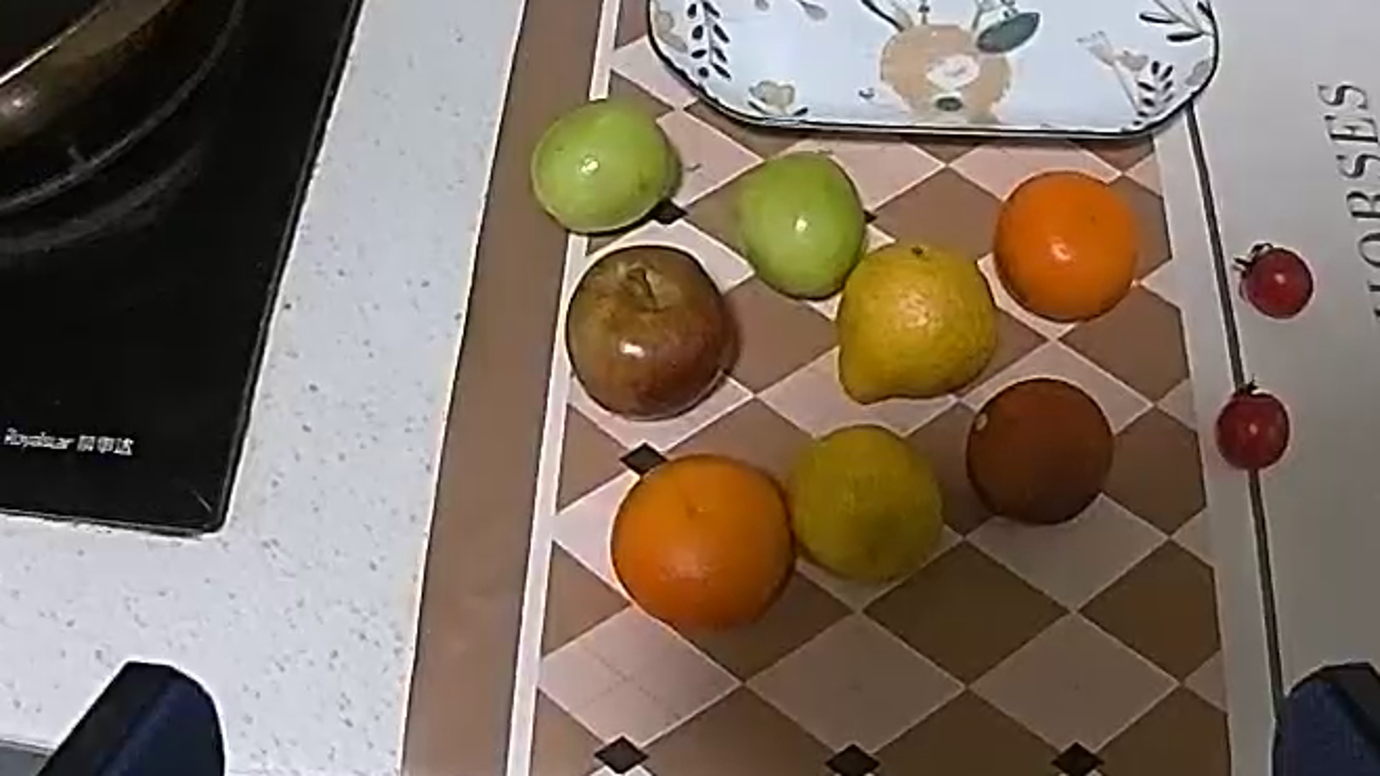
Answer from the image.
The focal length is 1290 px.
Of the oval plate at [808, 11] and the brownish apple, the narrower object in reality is the brownish apple.
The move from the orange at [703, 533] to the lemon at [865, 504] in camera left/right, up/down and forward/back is 2.2 inches to the right, 0.4 inches up and 0.1 inches forward.
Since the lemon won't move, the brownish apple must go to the right in the image to meet it.
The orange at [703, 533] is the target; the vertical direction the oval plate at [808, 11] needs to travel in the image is down.
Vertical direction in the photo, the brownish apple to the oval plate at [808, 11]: up.
